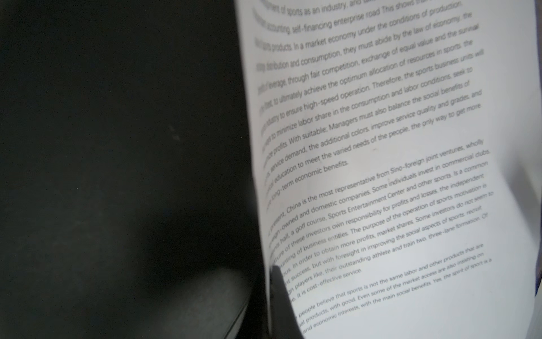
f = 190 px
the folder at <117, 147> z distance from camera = 7.6 cm.
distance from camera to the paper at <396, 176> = 10.6 cm.
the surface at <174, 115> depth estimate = 8.3 cm.
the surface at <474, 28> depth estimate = 9.9 cm.
